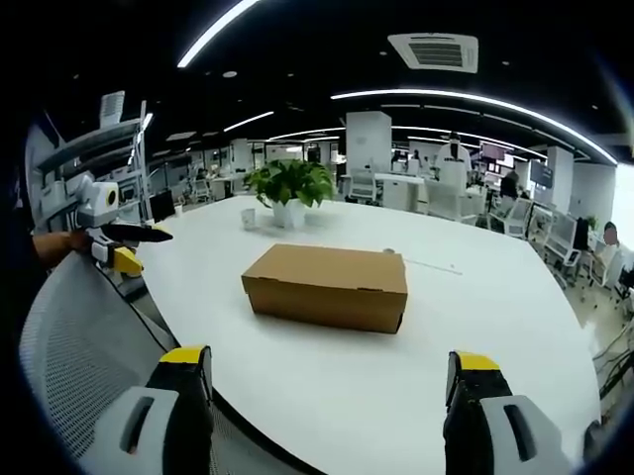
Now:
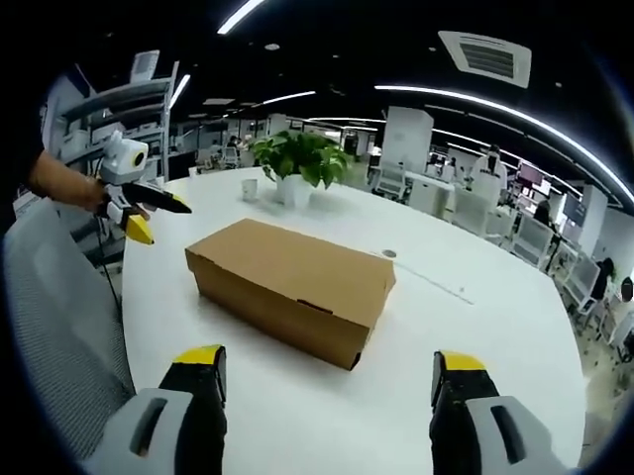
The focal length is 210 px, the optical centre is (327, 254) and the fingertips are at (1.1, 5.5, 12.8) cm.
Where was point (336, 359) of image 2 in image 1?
[383, 327]
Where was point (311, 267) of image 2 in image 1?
[350, 268]
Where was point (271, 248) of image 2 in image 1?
[315, 261]
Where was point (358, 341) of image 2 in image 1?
[400, 307]
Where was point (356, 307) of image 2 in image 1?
[392, 284]
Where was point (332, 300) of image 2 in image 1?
[376, 284]
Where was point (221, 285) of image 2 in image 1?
[279, 297]
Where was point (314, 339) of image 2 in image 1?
[364, 317]
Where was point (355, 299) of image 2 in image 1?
[388, 281]
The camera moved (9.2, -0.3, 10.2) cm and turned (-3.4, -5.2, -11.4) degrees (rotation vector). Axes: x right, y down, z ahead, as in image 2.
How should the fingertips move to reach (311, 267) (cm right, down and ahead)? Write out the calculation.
Same point in image 1: (350, 268)
Lens distortion: small
Without the rotation = (350, 268) rotated by (3.4, 5.2, 11.4) degrees = (367, 262)
Parallax in x = 367 - 311 = 56 px
Pixels from centre = 367 - 327 = 40 px
Depth = (focal length * move right - pixels from centre * move ahead) / parallax = (210 * 9.2 - 40 * 10.2) / 56 = (1932 - 408) / 56 = 1524 / 56 = 27.2 cm
Right of the camera = (x - centre x) * depth / focal length = (311 - 327) * 27.2 / 210 = -2.1 cm
Down from the camera = (y - centre y) * depth / focal length = (267 - 254) * 27.2 / 210 = 1.7 cm
Offset = (right, down, depth) - fingertips = (-2.1, 1.7, 27.2) - (1.1, 5.5, 12.8) = (-3.2, -3.8, 14.4) cm
If I closed now, would that point be between the fingertips? no
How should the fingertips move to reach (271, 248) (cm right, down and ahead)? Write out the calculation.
Same point in image 1: (315, 261)
Lens distortion: small
Without the rotation = (315, 261) rotated by (3.4, 5.2, 11.4) degrees = (334, 248)
Parallax in x = 334 - 271 = 63 px
Pixels from centre = 334 - 327 = 7 px
Depth = (focal length * move right - pixels from centre * move ahead) / parallax = (210 * 9.2 - 7 * 10.2) / 63 = (1932 - 71.4) / 63 = 1860.6 / 63 = 29.5 cm
Right of the camera ~ -8.1 cm
Down from the camera ~ -0.8 cm
Offset = (right, down, depth) - fingertips = (-8.1, -0.8, 29.5) - (1.1, 5.5, 12.8) = (-9.2, -6.3, 16.7) cm
If I closed now, would that point be between the fingertips? no
